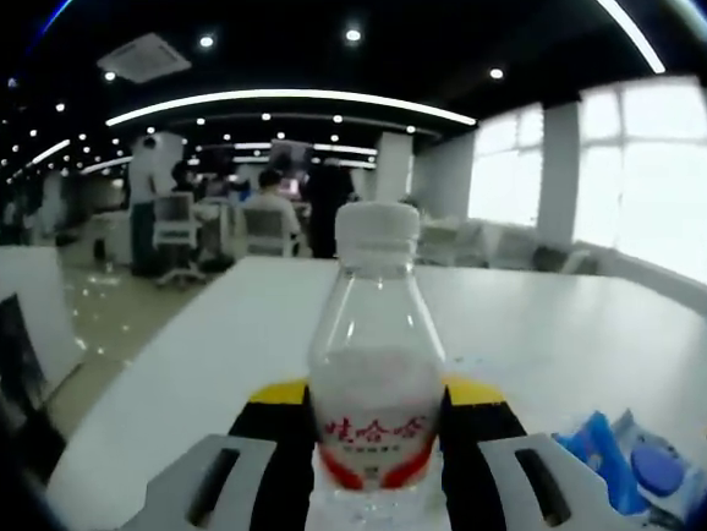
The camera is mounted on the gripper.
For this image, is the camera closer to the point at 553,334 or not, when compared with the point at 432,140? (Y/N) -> Y.
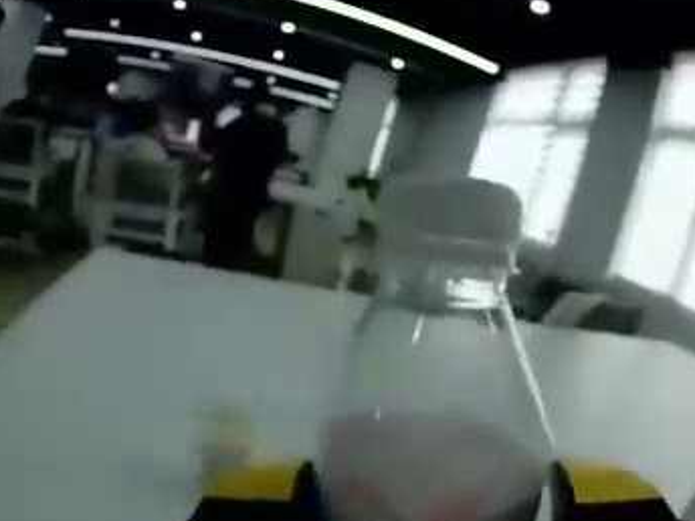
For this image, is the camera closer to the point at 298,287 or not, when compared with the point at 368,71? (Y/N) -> Y.
